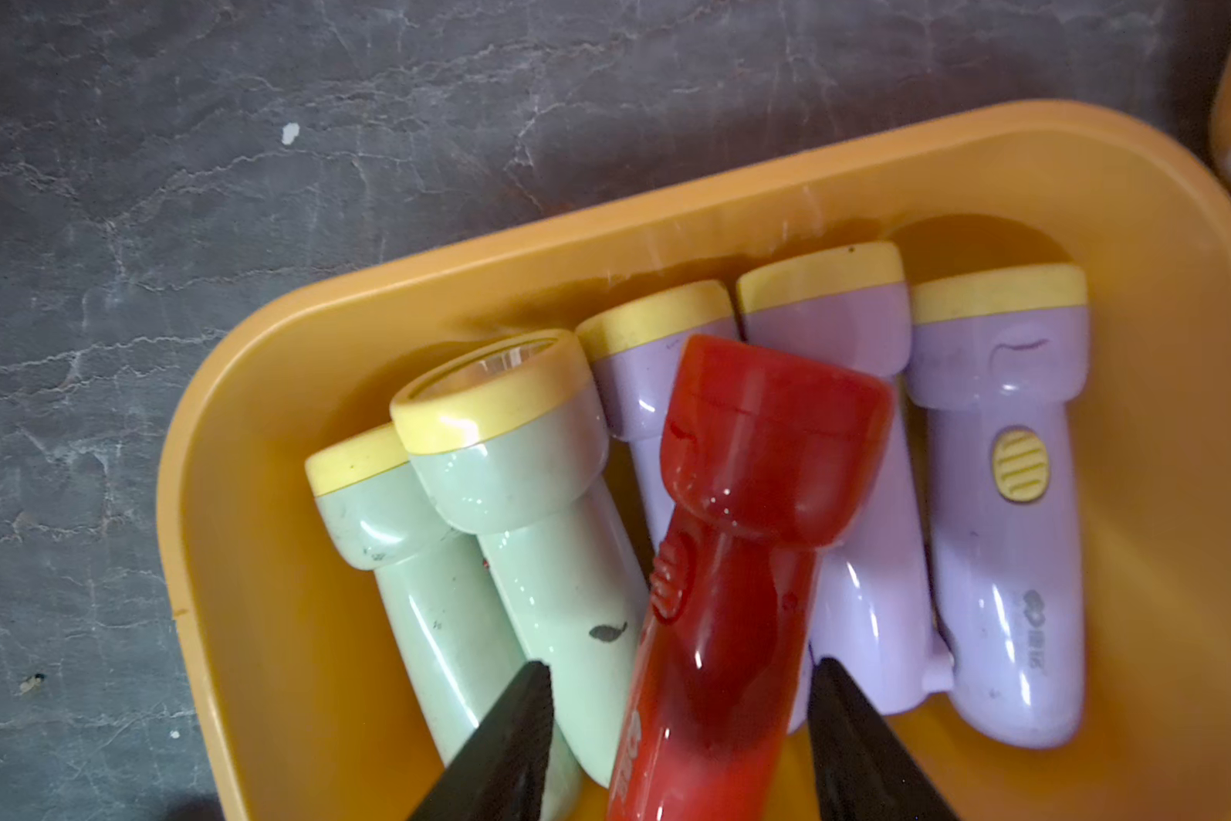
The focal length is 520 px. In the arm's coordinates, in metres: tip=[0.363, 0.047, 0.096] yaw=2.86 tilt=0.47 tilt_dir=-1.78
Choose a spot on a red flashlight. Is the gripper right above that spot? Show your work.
Red flashlight: pixel (778, 424)
Spot straight below the gripper: (677, 693)
Offset right in the image ≈ 0.019 m
Offset up in the image ≈ 0.046 m
Image right, in the arm's axes = (cos(yaw), sin(yaw)) = (cos(2.86), sin(2.86)) = (-0.961, 0.278)
Image up, in the arm's axes = (-sin(yaw), cos(yaw)) = (-0.278, -0.961)
Move = offset right × image right + offset up × image up = 0.019 × (-0.961, 0.278) + 0.046 × (-0.278, -0.961) = (-0.031, -0.039) m
New position = tip + move = (0.363, 0.047) + (-0.031, -0.039) = (0.332, 0.008) m
Distance to move = √((-0.031)² + (-0.039)²) = 0.050 m
Lined up (within 0.02 m)? 0.050 ≥ 0.02, so no
